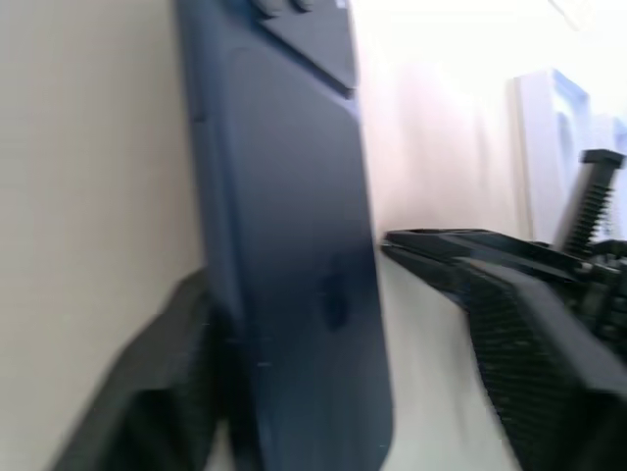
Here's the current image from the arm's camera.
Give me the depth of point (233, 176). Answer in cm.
I'd say 7.5 cm.
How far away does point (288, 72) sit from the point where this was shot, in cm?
Its depth is about 9.5 cm.
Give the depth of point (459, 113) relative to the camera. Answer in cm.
Roughly 20.9 cm from the viewpoint.
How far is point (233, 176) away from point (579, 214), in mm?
Straight line: 154 mm.
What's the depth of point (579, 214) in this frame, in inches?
Depth: 6.4 in.
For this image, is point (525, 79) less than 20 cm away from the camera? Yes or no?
no
